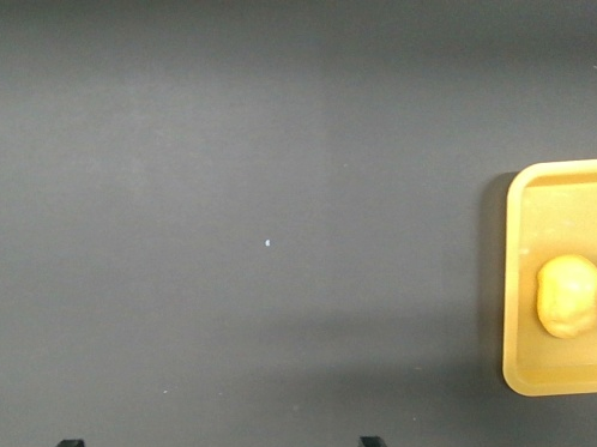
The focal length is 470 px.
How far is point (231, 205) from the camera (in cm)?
53.0
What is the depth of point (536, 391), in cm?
54.1
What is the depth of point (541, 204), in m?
0.526
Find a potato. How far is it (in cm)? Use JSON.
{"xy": [570, 298], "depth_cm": 50.4}
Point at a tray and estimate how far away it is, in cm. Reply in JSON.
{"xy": [573, 193], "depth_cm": 52.4}
